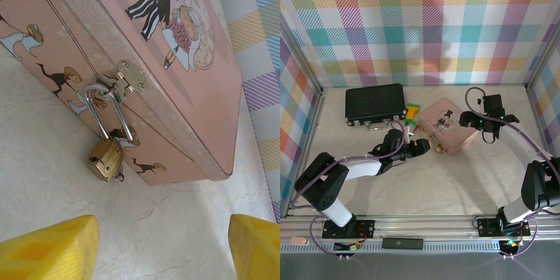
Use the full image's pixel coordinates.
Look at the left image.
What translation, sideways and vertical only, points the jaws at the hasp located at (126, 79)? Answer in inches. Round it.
1 inch to the left and 2 inches up in the gripper frame.
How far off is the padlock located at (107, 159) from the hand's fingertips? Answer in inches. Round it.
Close to 4 inches.
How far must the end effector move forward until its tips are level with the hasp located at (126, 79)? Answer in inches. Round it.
3 inches.
